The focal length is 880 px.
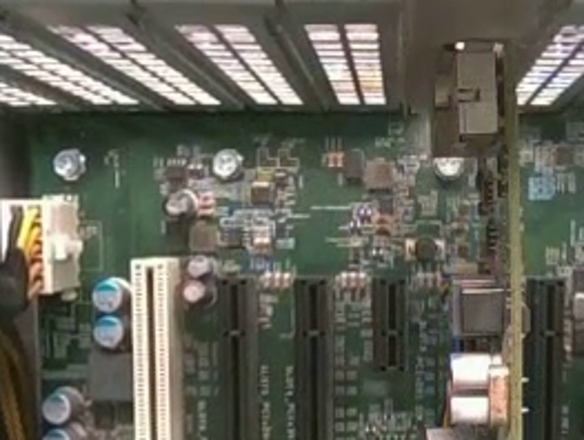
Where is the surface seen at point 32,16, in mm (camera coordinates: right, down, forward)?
(-38, -30, 141)

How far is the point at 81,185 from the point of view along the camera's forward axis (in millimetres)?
244

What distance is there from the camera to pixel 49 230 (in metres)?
0.22

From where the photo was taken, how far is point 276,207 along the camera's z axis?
0.24 metres

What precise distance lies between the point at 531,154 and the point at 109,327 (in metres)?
0.12

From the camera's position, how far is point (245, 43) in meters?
0.16

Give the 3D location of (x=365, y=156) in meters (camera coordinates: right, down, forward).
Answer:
(0.020, -0.016, 0.235)

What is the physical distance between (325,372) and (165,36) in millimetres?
111

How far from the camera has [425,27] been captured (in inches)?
5.34

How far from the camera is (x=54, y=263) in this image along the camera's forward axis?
0.23m

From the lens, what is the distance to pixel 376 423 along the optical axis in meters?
0.23

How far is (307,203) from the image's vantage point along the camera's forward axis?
0.24 metres

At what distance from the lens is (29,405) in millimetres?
235

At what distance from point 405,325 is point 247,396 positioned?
0.152ft

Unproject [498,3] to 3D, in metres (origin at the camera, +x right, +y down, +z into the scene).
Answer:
(0.030, -0.031, 0.126)
